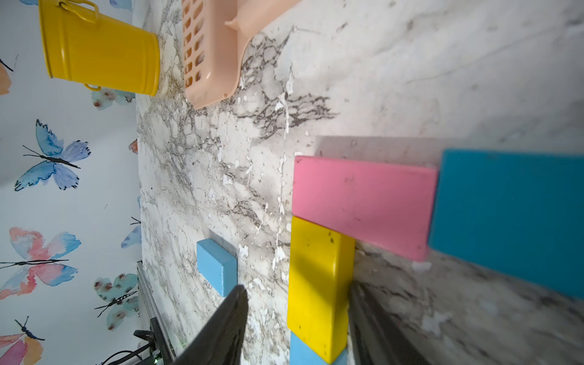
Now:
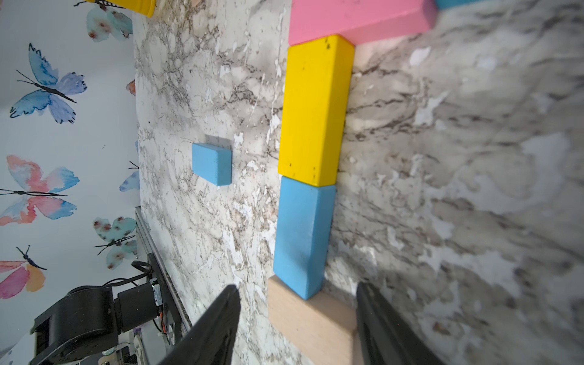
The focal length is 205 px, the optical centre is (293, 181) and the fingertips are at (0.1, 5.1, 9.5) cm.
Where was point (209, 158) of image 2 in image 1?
[215, 267]
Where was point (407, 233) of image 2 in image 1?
out of view
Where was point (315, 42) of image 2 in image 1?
[318, 226]
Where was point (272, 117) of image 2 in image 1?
[277, 248]
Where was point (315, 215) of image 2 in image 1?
out of view
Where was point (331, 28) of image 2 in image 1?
[333, 225]
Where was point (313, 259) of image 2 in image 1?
out of view
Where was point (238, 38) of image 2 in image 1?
[240, 158]
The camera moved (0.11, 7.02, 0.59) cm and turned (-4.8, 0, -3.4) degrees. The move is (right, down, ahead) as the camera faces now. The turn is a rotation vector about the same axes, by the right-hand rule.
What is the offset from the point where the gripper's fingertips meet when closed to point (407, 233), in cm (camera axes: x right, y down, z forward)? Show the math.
In image 1: out of view, so can't triangulate
Estimated depth ≈ 8.4 cm
Right of the camera = (x - centre x) * depth / focal length = (407 - 293) * 8.4 / 205 = 4.7 cm
Down from the camera = (y - centre y) * depth / focal length = (233 - 181) * 8.4 / 205 = 2.1 cm
Offset = (right, down, depth) - fingertips = (4.7, 2.1, 8.4) - (0.1, 5.1, 9.5) = (4.6, -3.0, -1.1) cm
Between the fingers? no
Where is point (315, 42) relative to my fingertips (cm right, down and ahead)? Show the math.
In image 1: (318, 226)
Lens distortion: small
Without the rotation = (318, 226) rotated by (4.8, 0, 3.4) degrees = (315, 210)
Parallax in y = 210 - 42 = 168 px
Pixels from centre = 210 - 181 = 29 px
Depth = (focal length * move down - pixels from centre * move ahead) / parallax = (205 * 7.02 - 29 * 0.59) / 168 = (1439.1 - 17.11) / 168 = 1421.99 / 168 = 8.5 cm
Right of the camera ≈ 0.9 cm
Down from the camera ≈ -5.4 cm
Offset = (right, down, depth) - fingertips = (0.9, -5.4, 8.5) - (0.1, 5.1, 9.5) = (0.8, -10.5, -1.0) cm
Between the fingers? no
